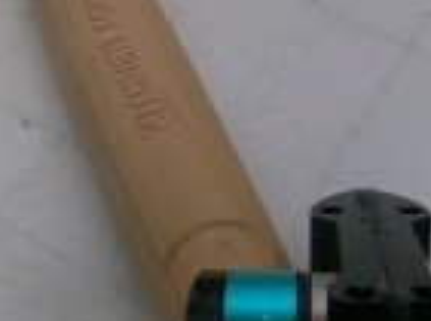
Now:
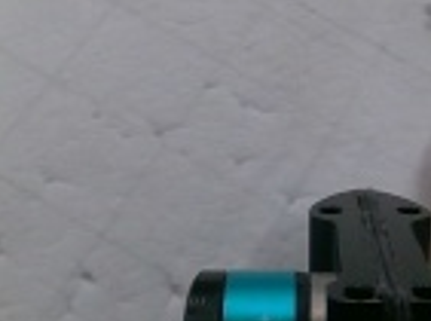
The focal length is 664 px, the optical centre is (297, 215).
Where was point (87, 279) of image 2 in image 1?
out of view
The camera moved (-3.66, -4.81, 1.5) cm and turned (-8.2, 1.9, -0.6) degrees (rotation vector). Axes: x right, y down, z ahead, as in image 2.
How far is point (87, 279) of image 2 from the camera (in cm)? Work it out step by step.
In image 1: out of view, so can't triangulate
Depth by eye ≈ 10.4 cm
